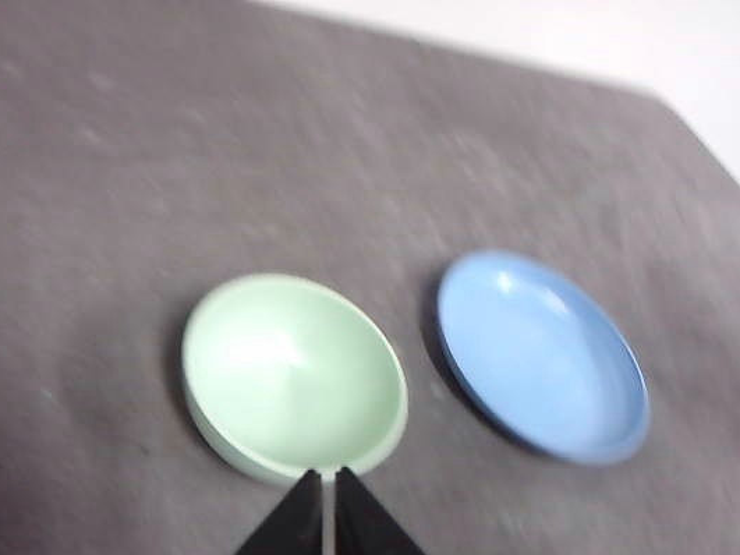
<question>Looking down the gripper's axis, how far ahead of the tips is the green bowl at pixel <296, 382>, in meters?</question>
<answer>Estimated 0.267 meters.</answer>
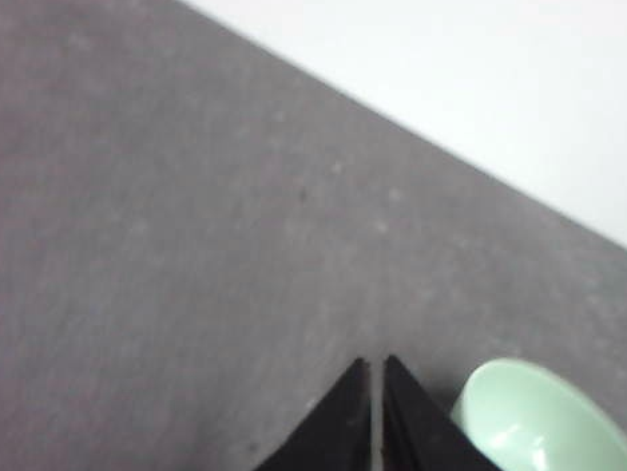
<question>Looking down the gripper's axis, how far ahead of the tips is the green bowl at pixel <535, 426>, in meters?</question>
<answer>Estimated 0.206 meters.</answer>
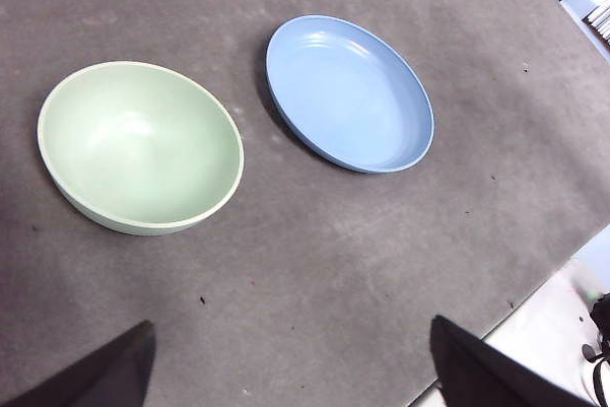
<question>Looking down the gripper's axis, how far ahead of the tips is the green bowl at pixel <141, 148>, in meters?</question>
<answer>Estimated 0.256 meters.</answer>
